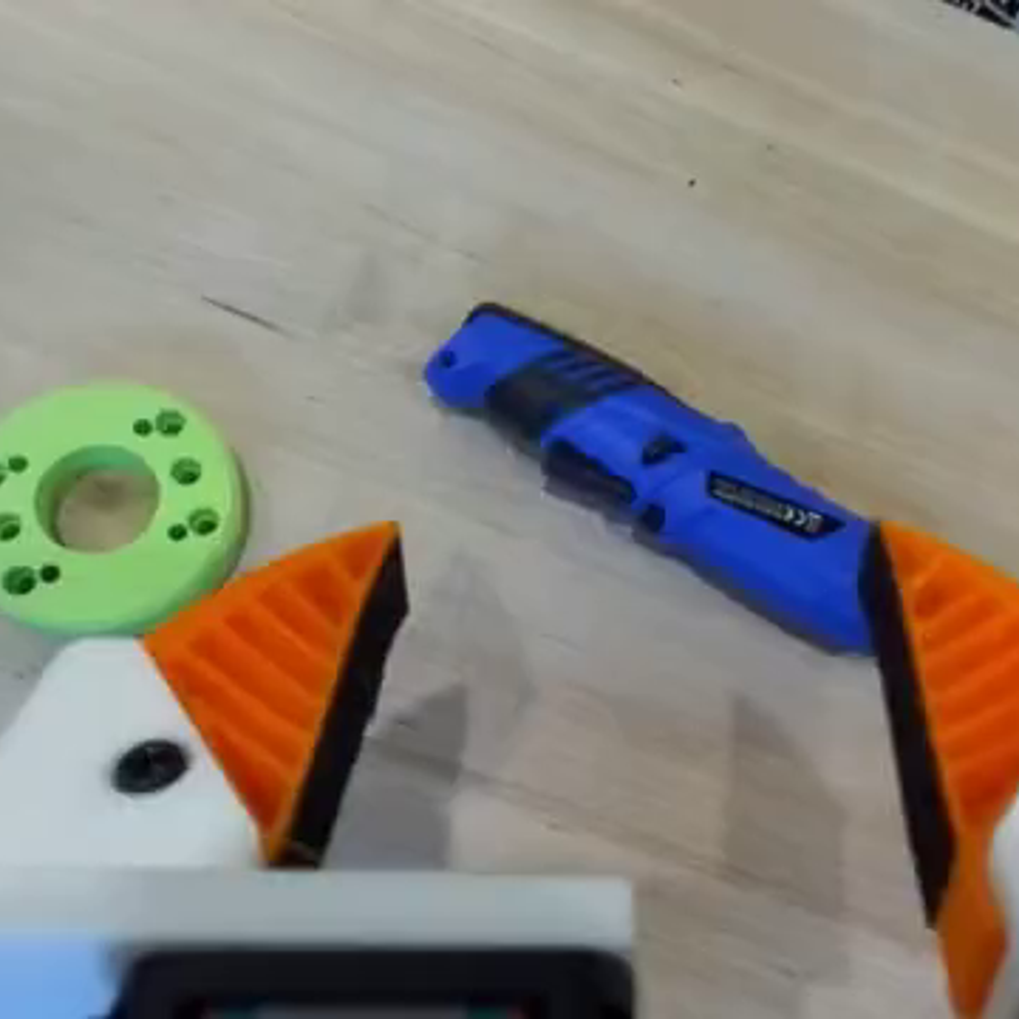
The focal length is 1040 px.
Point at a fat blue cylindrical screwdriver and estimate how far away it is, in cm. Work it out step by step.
Location: (660, 476)
Edge pixels: (632, 533), (705, 415)
Size in pixels = sqrt((705 - 632)**2 + (533 - 415)**2) = 139 px
Actual size ~ 5.1 cm
Depth = focal length * actual size / size in pixels = 1040 * 5.1 / 139 = 38.2 cm
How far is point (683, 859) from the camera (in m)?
0.362
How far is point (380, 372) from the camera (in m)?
0.403
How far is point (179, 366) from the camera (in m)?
0.388
